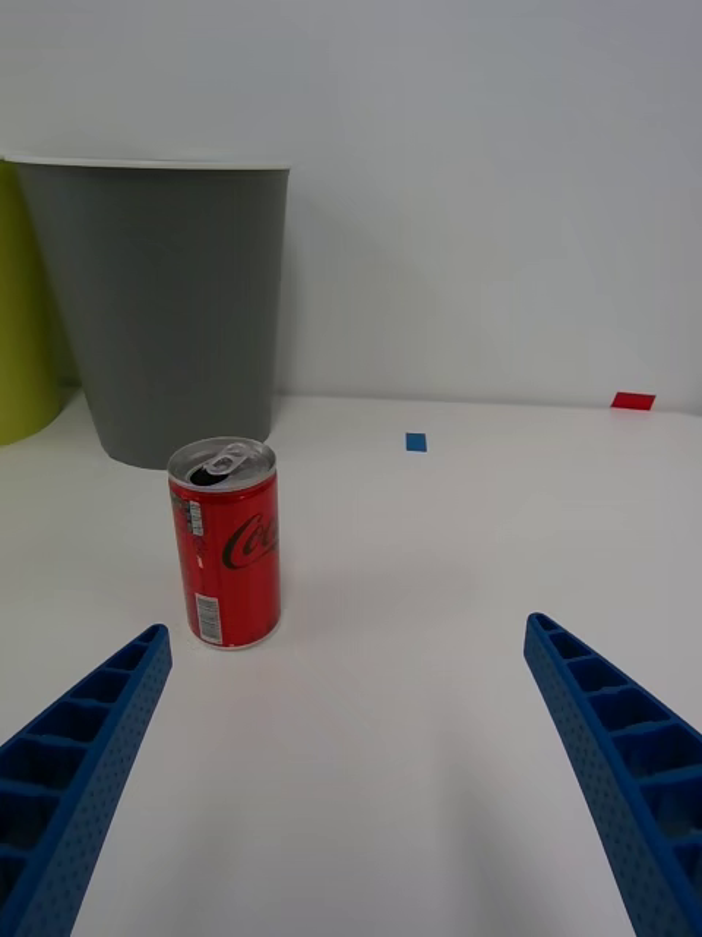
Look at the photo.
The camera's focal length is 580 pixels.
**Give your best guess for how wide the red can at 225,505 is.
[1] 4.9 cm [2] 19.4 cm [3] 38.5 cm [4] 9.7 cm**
[1] 4.9 cm

